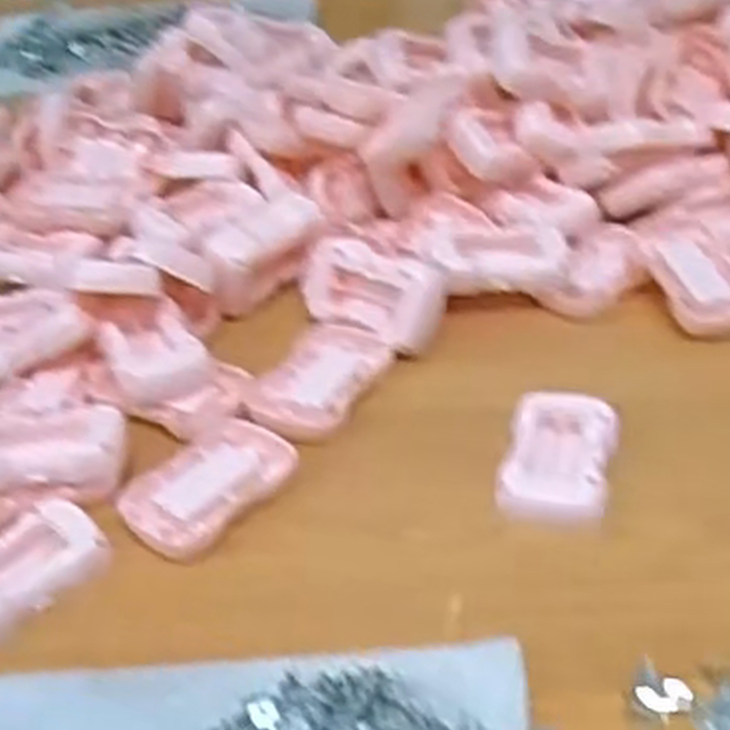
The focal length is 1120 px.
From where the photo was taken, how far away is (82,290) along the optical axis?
646 millimetres

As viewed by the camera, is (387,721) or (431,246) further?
(431,246)

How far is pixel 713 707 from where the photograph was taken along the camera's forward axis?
452mm

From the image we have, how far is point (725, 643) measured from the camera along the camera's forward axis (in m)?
0.483

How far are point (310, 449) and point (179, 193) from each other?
0.264 metres

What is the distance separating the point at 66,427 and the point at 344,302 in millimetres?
189

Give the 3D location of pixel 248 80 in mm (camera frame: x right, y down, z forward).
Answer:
(-85, -209, 821)

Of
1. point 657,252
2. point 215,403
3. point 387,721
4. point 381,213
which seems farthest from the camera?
point 381,213

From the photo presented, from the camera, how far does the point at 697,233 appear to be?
0.704 meters

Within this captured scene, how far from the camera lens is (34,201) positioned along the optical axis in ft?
2.531

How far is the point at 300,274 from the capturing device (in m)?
0.718

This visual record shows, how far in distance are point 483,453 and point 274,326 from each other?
0.544 ft

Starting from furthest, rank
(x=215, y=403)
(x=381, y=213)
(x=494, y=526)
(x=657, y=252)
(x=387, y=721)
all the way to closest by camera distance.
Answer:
(x=381, y=213), (x=657, y=252), (x=215, y=403), (x=494, y=526), (x=387, y=721)

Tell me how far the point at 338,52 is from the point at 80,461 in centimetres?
43.3

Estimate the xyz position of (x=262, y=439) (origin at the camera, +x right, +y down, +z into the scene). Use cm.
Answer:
(-5.4, 4.0, 59.1)

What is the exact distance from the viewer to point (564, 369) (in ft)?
2.117

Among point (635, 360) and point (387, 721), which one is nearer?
point (387, 721)

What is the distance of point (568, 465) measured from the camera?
0.559 metres

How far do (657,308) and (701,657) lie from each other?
0.874 ft

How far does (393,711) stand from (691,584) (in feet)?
0.522

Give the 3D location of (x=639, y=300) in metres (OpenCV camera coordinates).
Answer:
(0.168, -0.039, 0.692)

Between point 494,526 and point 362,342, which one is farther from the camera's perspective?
point 362,342

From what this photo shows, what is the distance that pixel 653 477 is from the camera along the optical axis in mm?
565
